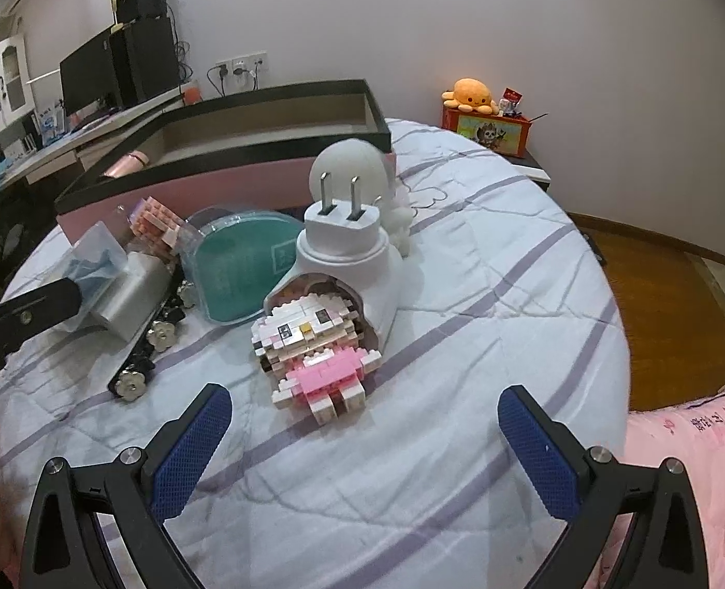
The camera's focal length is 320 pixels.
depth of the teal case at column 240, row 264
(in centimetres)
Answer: Somewhere near 14.1 centimetres.
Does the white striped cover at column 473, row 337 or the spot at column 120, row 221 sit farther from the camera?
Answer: The farther one is the spot at column 120, row 221.
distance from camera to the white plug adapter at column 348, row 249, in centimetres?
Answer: The depth is 11.8 centimetres.
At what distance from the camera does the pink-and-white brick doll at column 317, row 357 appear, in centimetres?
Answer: It's 11.4 centimetres away.
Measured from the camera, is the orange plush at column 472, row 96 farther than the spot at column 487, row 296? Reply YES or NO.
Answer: YES
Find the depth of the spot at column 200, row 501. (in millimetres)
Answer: 89 millimetres.
